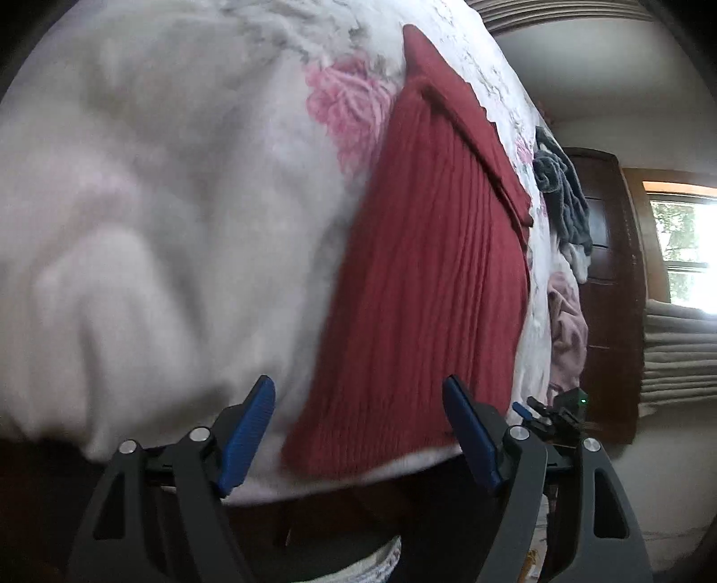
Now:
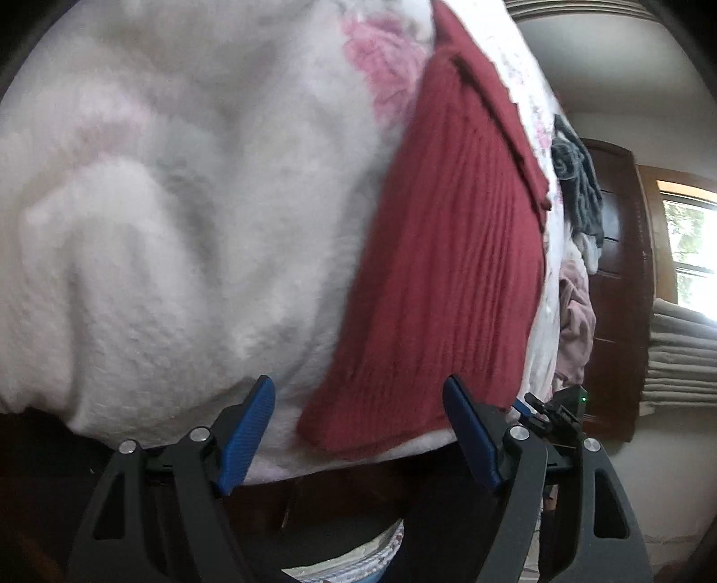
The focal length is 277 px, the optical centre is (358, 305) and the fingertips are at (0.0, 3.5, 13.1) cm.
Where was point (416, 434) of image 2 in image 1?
[397, 457]
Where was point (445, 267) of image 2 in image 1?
[418, 300]
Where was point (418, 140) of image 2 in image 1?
[385, 182]
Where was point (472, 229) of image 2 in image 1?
[447, 259]
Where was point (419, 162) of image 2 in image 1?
[387, 203]
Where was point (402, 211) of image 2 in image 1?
[370, 253]
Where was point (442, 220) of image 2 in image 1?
[414, 255]
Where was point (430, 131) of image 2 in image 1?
[398, 170]
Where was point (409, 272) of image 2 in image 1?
[380, 309]
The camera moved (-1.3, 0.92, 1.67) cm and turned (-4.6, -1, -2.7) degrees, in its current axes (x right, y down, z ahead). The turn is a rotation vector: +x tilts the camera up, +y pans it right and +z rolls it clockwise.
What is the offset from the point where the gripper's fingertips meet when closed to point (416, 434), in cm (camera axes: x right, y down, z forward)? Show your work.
Same point in image 1: (397, 457)
Lens distortion: significant, but it mostly cancels in the depth
With the camera's turn undone = (397, 457) rotated by (4.6, 1, 2.7) degrees = (394, 431)
Disparity in x = 394 - 416 = -22 px
Pixels from centre = 394 - 358 = 36 px
Depth = (focal length · move right - pixels from centre · move ahead) / disparity = (277 · (-1.3) - 36 · 1.67) / (-22) = (-360.1 - 60.12) / (-22) = -420.22 / (-22) = 19.1 cm
Right of the camera ≈ 4.5 cm
Down from the camera ≈ 9.8 cm
From the fingertips = (right, down, depth) - fingertips = (4.5, 9.8, 19.1) - (0.0, 3.5, 13.1) = (4.5, 6.3, 6.0) cm
Is that point where the fingertips would close? no
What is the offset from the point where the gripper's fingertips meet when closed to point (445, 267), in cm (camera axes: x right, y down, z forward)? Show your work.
Same point in image 1: (418, 300)
Lens distortion: too large to triangulate
Depth ≈ 18.7 cm
Right of the camera ≈ 6.1 cm
Down from the camera ≈ -2.6 cm
From the fingertips = (right, down, depth) - fingertips = (6.1, -2.6, 18.7) - (0.0, 3.5, 13.1) = (6.1, -6.1, 5.6) cm
Is that point where the fingertips would close? no
